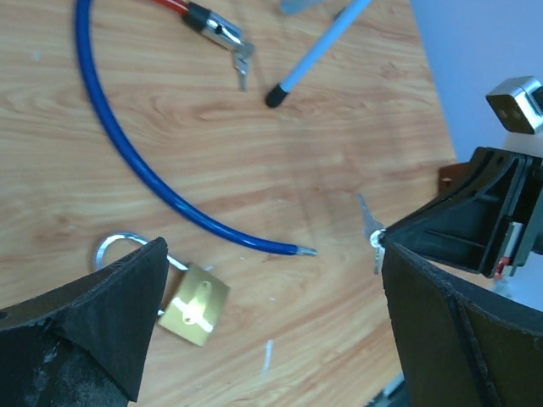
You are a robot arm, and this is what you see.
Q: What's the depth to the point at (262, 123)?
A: 41.5 centimetres
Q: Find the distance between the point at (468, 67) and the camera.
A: 72.0 centimetres
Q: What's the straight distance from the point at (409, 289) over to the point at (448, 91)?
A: 76.0 centimetres
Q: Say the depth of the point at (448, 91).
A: 75.4 centimetres
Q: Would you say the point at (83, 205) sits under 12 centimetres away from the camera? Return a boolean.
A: False
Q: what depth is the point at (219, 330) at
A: 33.0 centimetres
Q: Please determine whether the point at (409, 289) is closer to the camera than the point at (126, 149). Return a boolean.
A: True
